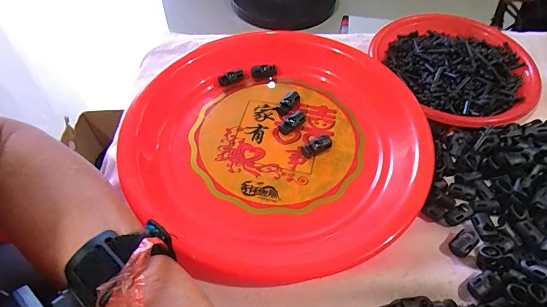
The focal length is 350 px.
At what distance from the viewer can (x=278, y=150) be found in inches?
12.35

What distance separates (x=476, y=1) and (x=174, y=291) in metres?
1.83

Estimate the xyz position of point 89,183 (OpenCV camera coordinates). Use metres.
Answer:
(-0.126, 0.021, 0.241)

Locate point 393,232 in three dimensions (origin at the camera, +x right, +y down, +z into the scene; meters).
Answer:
(0.086, 0.057, 0.251)

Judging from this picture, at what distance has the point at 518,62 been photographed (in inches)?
14.30

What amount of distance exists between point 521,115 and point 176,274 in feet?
1.07

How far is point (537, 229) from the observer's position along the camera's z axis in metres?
0.26

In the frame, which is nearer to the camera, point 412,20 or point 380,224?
point 380,224

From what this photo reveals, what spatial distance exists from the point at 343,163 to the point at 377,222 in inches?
2.57

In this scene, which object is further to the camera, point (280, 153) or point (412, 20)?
point (412, 20)

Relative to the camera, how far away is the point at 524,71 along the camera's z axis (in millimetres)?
358

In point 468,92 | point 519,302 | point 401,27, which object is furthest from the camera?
point 401,27

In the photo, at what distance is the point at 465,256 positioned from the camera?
0.847 feet

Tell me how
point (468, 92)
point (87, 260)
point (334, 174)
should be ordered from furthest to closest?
point (468, 92) > point (334, 174) > point (87, 260)

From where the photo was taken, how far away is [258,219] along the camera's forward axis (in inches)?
10.90

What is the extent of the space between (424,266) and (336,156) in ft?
0.37

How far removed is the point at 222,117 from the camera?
33.3cm

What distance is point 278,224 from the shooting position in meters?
0.28

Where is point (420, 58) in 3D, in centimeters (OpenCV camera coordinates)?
(15.5, -10.1, 36.9)

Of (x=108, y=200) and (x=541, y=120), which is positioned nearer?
(x=108, y=200)

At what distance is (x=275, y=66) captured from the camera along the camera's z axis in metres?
0.37

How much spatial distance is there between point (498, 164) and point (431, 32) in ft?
0.60

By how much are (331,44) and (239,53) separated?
0.10 m
